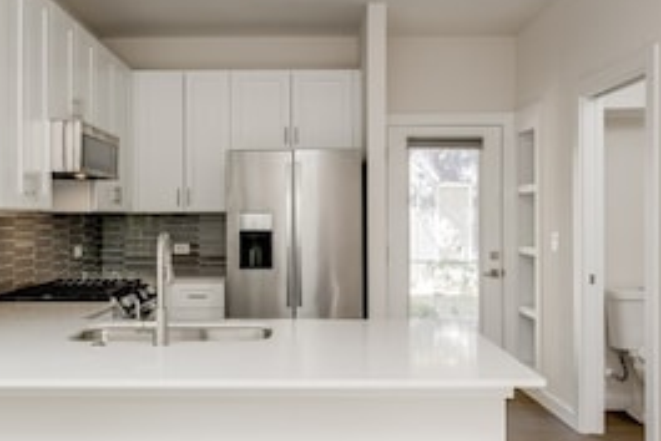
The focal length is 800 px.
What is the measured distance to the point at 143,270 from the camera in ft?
18.4

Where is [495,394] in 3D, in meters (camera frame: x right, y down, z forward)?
(0.45, 0.48, 2.25)

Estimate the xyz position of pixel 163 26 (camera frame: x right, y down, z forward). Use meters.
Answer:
(-1.16, -1.34, 5.46)

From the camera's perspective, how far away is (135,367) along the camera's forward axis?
210 cm

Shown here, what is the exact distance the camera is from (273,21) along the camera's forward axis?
532 centimetres

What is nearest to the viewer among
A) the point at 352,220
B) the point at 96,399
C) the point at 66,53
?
the point at 96,399

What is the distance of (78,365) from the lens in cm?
212

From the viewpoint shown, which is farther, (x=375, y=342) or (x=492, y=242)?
(x=492, y=242)

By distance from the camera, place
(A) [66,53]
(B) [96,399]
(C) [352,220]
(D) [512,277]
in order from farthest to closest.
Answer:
(D) [512,277]
(C) [352,220]
(A) [66,53]
(B) [96,399]

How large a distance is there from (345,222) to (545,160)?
54.1 inches

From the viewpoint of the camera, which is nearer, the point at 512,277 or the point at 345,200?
the point at 345,200

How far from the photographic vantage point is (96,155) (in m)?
3.78

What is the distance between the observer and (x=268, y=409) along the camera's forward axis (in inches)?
89.5

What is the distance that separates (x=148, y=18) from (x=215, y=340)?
3.12 metres

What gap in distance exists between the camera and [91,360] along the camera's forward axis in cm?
220

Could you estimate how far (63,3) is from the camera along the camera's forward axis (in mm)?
4874

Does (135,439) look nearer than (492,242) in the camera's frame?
Yes

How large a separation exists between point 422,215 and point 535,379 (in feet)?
12.6

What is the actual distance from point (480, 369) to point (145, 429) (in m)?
0.95

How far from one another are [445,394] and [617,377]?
3.55 m

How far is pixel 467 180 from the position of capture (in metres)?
5.96

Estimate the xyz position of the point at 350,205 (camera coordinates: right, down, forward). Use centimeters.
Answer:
(11, -9, 493)

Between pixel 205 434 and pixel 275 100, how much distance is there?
3.40 m
